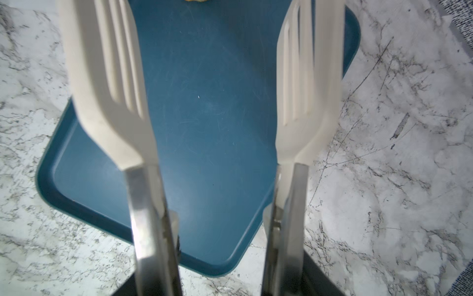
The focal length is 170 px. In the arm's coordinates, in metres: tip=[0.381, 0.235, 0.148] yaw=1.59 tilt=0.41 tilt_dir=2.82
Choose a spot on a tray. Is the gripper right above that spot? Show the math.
Tray: pixel (207, 44)
Going straight down, the gripper lands at: (214, 175)
Error right in the image ≈ -0.006 m
Error up in the image ≈ 0.152 m
Image right, in the arm's axes = (cos(yaw), sin(yaw)) = (cos(1.59), sin(1.59)) = (-0.019, 1.000)
Image up, in the arm's axes = (-sin(yaw), cos(yaw)) = (-1.000, -0.019)
Move = error right × image right + error up × image up = -0.006 × (-0.019, 1.000) + 0.152 × (-1.000, -0.019) = (-0.152, -0.009) m
Goal = tip + move = (0.381, 0.235) + (-0.152, -0.009) = (0.229, 0.226) m
Length of the move = √((-0.152)² + (-0.009)²) = 0.152 m
Lined up (within 0.02 m)? 0.152 ≥ 0.02, so no
